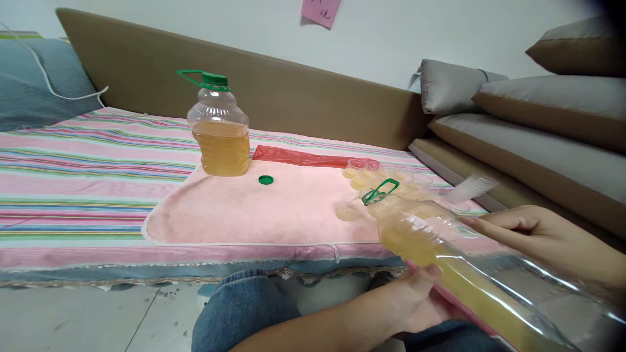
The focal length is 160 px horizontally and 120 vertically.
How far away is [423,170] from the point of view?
74.1 cm

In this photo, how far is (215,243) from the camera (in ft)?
0.947

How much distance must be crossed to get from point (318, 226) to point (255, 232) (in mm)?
139

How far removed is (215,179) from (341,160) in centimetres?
43.7

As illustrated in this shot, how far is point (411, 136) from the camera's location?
86.4 centimetres

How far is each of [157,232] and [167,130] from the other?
1.659 ft

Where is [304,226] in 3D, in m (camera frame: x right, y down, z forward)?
(-0.007, 0.149, 0.352)

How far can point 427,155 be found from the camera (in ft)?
2.574

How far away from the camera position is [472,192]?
1.657 ft

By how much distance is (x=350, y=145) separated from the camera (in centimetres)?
84.3

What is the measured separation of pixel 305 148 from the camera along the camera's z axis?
2.227 ft

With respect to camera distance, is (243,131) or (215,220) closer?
(215,220)

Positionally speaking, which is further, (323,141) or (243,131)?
(323,141)

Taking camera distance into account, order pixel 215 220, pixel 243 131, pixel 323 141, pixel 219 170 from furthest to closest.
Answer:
pixel 323 141 → pixel 219 170 → pixel 243 131 → pixel 215 220

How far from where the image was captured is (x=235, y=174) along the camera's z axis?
1.447 ft

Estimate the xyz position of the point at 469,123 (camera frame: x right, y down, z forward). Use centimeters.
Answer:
(65.1, -28.1, 62.6)

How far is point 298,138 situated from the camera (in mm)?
743

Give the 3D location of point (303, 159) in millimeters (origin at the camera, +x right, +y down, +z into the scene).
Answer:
(-13, -86, 577)

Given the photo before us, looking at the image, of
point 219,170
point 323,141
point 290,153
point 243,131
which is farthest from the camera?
point 323,141

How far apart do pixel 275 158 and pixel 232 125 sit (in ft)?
0.748

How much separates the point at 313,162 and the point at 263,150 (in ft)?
0.624

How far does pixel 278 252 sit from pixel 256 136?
541 mm
